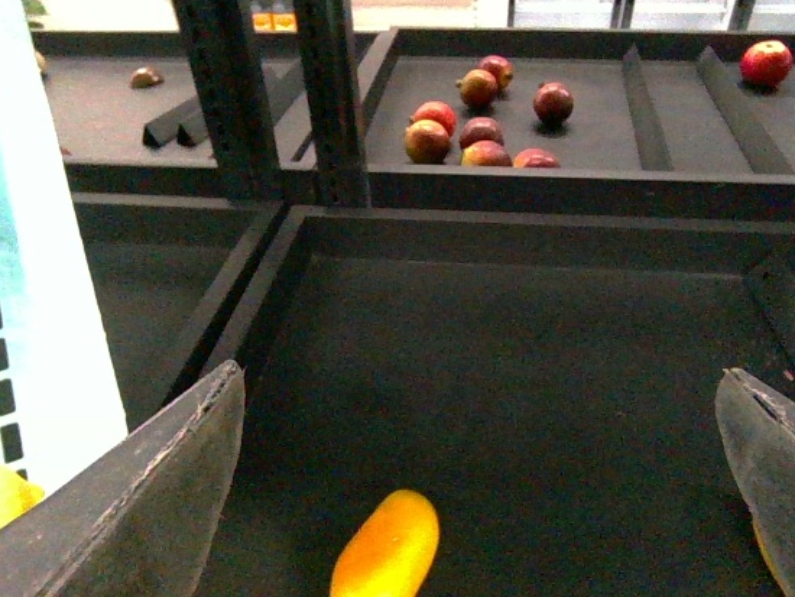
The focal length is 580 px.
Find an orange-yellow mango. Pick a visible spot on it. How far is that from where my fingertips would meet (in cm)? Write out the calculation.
Where the fingertips would meet: pixel (478, 386), depth ≈ 10.0 cm
Orange-yellow mango: pixel (388, 545), depth ≈ 44.4 cm
Ahead = object depth - fingertip depth = 44.4 - 10.0 = 34.4 cm
Right of the fingertips ≈ -4.3 cm
Down from the fingertips ≈ 20.2 cm
Distance = sqrt(ahead^2 + right^2 + down^2) = sqrt(34.4^2 + (-4.3)^2 + 20.2^2) = 40.1 cm
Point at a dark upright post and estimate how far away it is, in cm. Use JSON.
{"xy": [320, 46], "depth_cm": 70.3}
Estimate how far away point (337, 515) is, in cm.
50.9
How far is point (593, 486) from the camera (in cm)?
53.8
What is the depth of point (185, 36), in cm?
70.2
